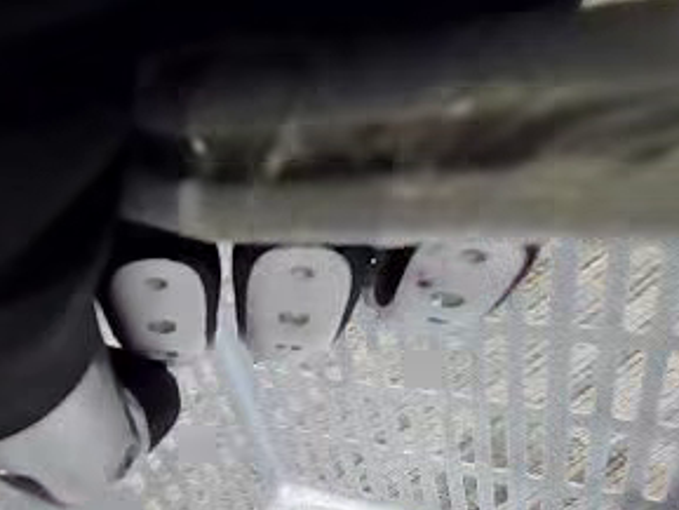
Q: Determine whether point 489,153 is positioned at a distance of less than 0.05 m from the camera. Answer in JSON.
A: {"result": false}
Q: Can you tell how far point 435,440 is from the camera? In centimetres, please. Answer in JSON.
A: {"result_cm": 31.8}
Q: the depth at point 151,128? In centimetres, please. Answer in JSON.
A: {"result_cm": 7.7}
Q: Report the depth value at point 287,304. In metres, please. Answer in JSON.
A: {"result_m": 0.103}
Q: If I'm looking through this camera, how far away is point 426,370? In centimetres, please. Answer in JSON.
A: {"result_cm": 30.2}
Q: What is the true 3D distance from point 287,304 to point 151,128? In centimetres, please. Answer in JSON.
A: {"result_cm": 3.5}
